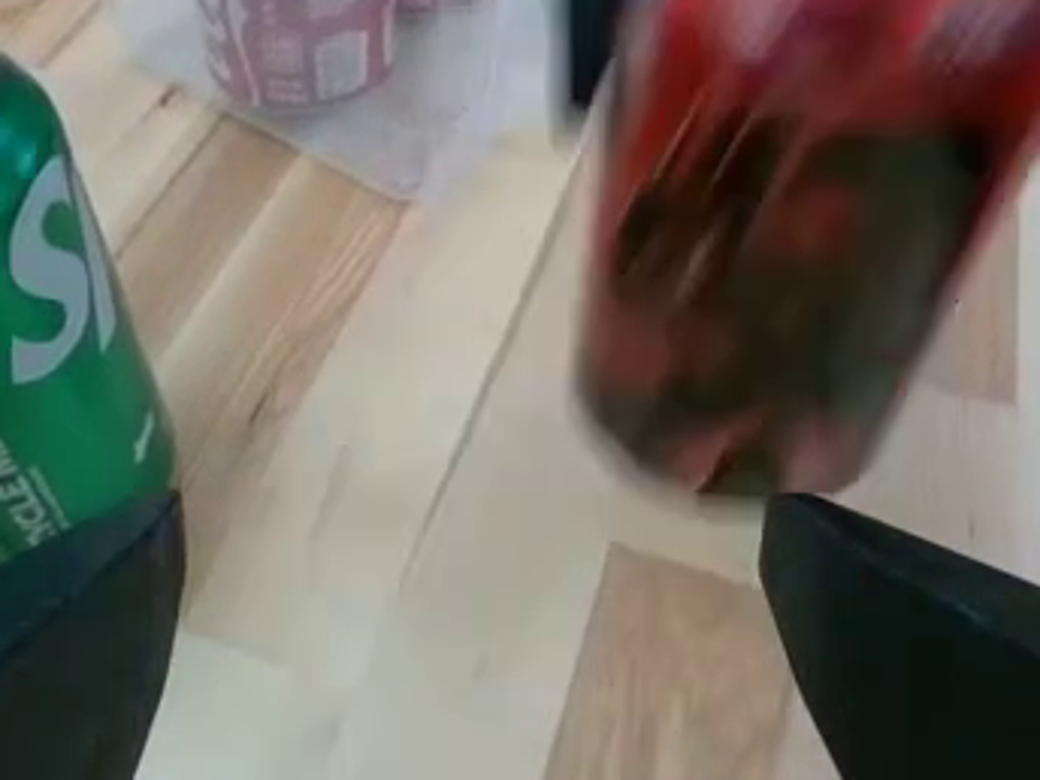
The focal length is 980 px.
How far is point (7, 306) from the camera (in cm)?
16.5
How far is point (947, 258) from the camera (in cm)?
13.7
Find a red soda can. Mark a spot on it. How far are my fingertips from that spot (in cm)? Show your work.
Where the fingertips would meet: at (475, 540), depth ≈ 11.0 cm
Red soda can: at (863, 40), depth ≈ 11.8 cm
Ahead = object depth - fingertip depth = 11.8 - 11.0 = 0.8 cm
Right of the fingertips ≈ 4.8 cm
Down from the fingertips ≈ -5.9 cm
Total distance = √(ahead² + right² + down²) = √(0.8² + 4.8² + (-5.9)²) = 7.6 cm
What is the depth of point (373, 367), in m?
0.271
